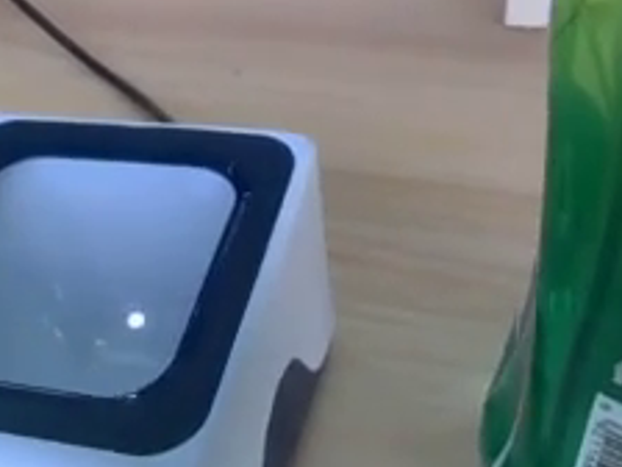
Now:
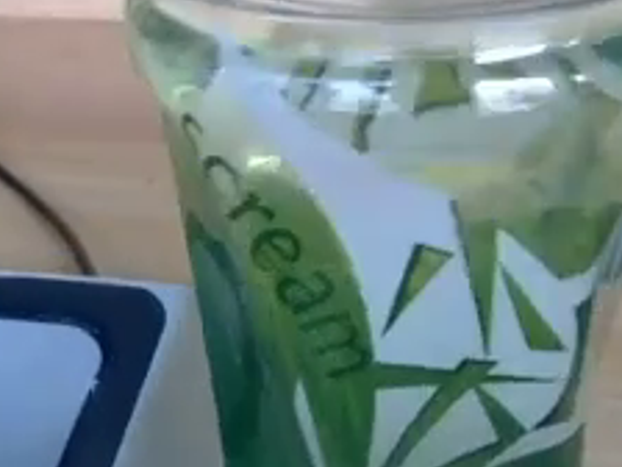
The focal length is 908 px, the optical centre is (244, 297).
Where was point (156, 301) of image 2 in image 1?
[286, 147]
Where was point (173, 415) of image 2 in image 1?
[299, 252]
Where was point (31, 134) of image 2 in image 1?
[118, 30]
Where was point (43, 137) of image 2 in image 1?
[129, 33]
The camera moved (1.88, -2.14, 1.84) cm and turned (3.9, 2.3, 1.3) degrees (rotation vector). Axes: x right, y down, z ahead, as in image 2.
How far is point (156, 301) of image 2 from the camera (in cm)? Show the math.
Same point in image 1: (286, 147)
Lens distortion: small
With the camera's turn undone = (286, 147) rotated by (-3.9, -2.3, -1.3) degrees = (247, 210)
Disparity in x = 247 − 156 = 91 px
Pixels from centre = 247 − 244 = 3 px
Depth = (focal length × move right − pixels from centre × move ahead) ÷ disparity = (908 × 1.88 − 3 × 1.84) ÷ 91 = (1707.04 − 5.52) ÷ 91 = 1701.52 ÷ 91 = 18.7 cm
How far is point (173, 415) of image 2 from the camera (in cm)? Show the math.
Same point in image 1: (299, 252)
Lens distortion: small
With the camera's turn undone = (299, 252) rotated by (-3.9, -2.3, -1.3) degrees = (262, 313)
Disparity in y = 313 − 415 = -102 px
Pixels from centre = 313 − 297 = 16 px
Depth = (focal length × move down − pixels from centre × move ahead) ÷ disparity = (908 × (-2.14) − 16 × 1.84) ÷ (-102) = (-1943.12 − 29.44) ÷ (-102) = -1972.56 ÷ (-102) = 19.3 cm
